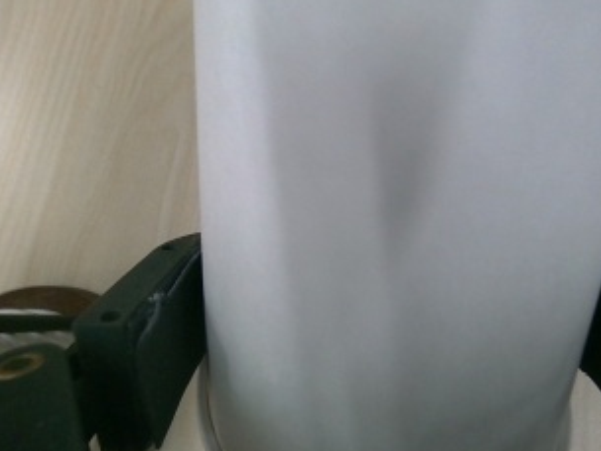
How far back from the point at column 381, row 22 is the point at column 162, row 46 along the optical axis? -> 19.5 centimetres
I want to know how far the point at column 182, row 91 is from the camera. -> 22.9 centimetres
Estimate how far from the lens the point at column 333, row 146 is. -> 4.7 centimetres
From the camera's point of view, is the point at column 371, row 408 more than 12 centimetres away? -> no
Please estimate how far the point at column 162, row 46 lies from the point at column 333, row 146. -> 22.2 centimetres
